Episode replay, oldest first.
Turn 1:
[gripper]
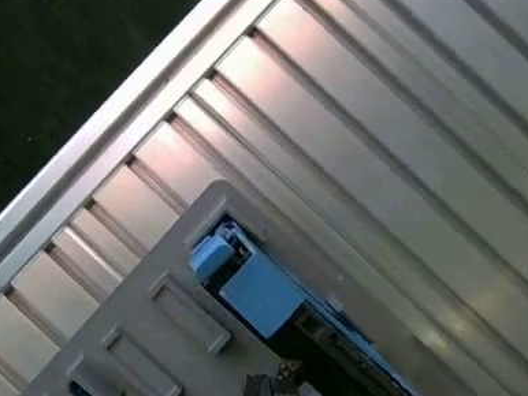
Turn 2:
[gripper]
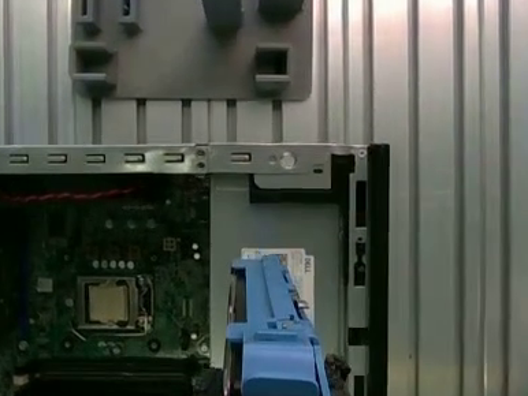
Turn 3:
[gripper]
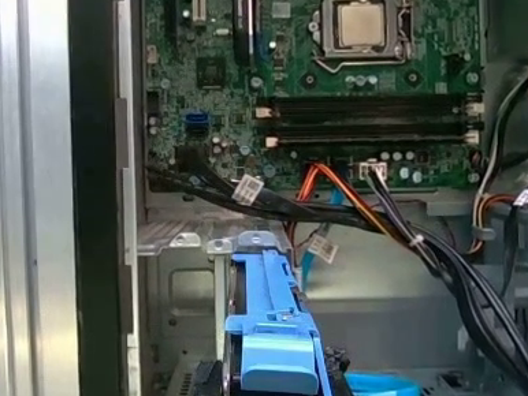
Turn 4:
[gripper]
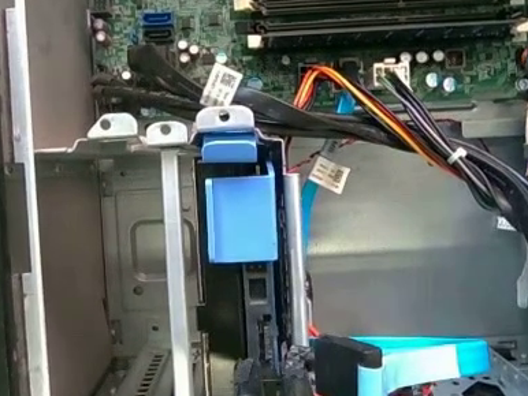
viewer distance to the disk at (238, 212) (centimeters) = 16.4
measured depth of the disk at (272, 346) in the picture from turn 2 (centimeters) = 13.8
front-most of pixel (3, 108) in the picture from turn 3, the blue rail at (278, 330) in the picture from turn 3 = blue rail at (278, 330) in the picture from turn 3
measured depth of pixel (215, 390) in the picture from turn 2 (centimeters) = 13.9
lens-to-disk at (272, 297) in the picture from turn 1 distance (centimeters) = 20.6
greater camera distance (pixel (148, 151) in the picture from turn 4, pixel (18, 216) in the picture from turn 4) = pixel (148, 151) in the picture from turn 4
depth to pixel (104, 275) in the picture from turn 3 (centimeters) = 23.8
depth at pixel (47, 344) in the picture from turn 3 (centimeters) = 41.5
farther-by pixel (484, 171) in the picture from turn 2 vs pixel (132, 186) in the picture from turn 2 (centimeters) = 16.1
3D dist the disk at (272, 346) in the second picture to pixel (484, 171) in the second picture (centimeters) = 39.5
